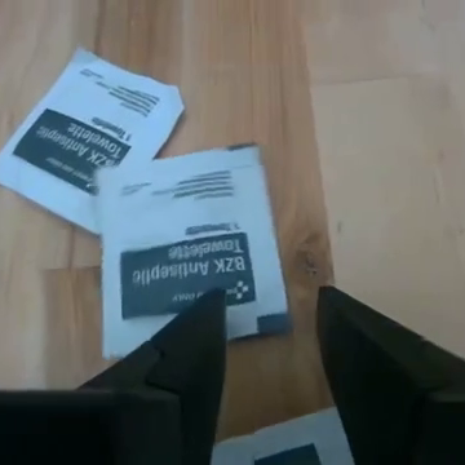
<question>Going from the white antiseptic packet at <100, 123> to the dark label at <62, 146>, what are the camera-frame left/right, up/down and forward/back distances? Answer in meters. Use signs: + is right and down and forward. Format: JSON</question>
<answer>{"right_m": -0.012, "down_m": 0.008, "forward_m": -0.002}</answer>
<question>If the gripper fingers can only open to 0.03 m, is the dark label too wide to fit between them? Format: JSON</question>
<answer>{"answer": false}</answer>
